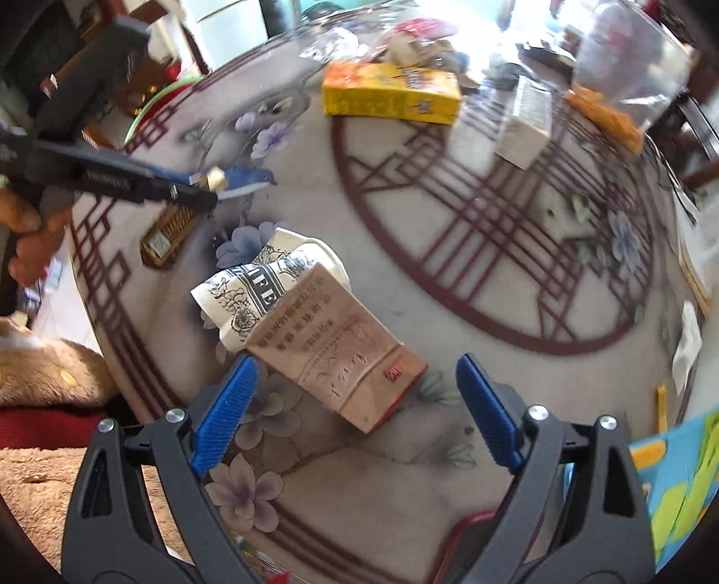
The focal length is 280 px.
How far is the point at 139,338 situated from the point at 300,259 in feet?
0.56

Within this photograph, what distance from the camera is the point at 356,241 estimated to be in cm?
20.1

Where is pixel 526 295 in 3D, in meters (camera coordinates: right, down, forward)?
(0.131, 0.010, 0.186)

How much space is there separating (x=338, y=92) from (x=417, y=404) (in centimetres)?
26.4

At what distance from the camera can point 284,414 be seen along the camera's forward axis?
0.545ft

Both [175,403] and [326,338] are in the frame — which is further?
[175,403]

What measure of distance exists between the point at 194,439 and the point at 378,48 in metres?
0.41

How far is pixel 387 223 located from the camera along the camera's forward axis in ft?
0.67

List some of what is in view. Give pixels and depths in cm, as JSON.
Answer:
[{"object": "tan cigarette pack", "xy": [341, 354], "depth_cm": 14.2}, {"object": "yellow box", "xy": [391, 94], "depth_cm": 20.9}, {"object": "white milk carton", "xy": [523, 130], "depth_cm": 18.2}, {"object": "crumpled white printed pack", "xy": [252, 287], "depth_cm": 14.3}]

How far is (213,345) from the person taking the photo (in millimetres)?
180

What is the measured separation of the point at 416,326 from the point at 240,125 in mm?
269

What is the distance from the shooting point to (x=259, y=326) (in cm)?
12.4

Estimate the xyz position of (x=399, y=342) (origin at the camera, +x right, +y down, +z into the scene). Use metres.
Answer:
(0.023, 0.034, 0.150)

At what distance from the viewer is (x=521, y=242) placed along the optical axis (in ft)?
0.65

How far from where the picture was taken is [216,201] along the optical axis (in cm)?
18.0

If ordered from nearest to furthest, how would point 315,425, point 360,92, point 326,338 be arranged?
1. point 326,338
2. point 315,425
3. point 360,92

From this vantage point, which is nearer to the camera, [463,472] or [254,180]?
[463,472]

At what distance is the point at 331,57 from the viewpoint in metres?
0.25
